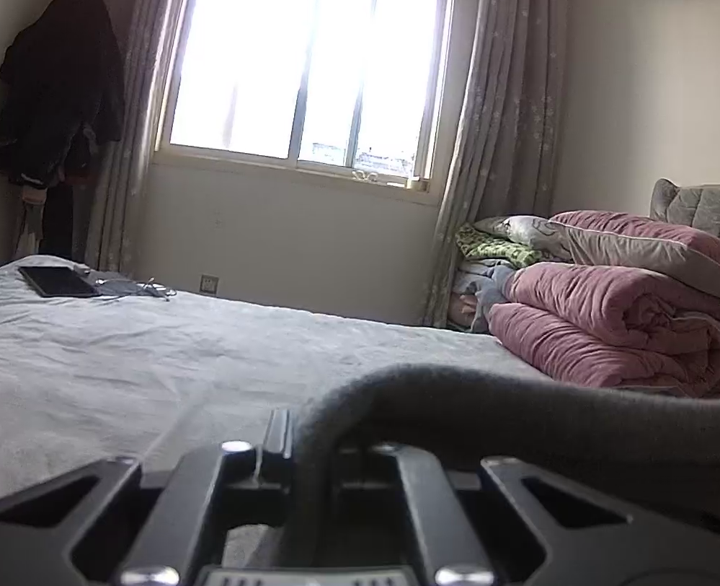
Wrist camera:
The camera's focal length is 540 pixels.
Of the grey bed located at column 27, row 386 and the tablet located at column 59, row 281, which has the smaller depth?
The grey bed.
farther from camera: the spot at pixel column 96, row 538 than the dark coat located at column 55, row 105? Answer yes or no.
No.
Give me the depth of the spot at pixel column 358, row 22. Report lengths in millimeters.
Approximately 2644 millimeters.
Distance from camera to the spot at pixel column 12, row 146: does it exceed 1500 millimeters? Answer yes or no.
Yes.
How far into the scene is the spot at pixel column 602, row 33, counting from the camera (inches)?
Approximately 89.9 inches.
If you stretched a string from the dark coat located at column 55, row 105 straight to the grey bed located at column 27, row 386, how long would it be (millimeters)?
Approximately 1795 millimeters.
